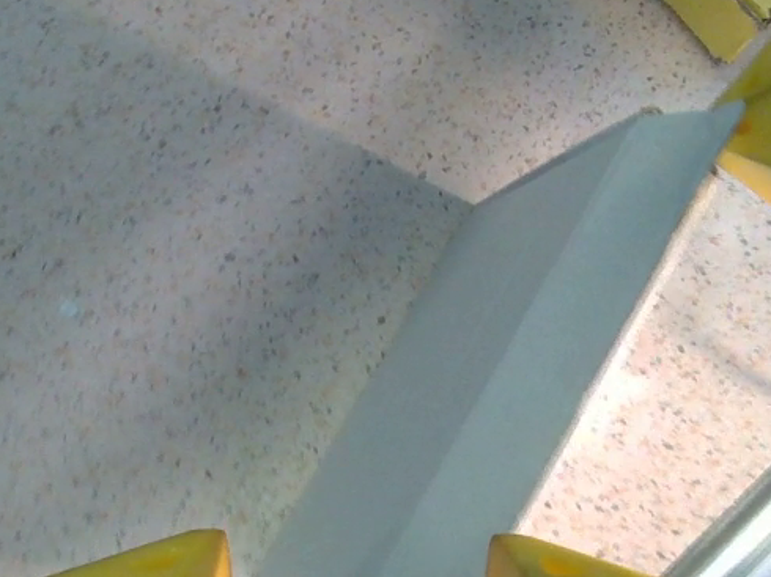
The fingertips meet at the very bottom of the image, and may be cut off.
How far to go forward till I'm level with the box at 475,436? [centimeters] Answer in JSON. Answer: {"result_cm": 5.7}
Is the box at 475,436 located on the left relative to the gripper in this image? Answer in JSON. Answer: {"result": false}
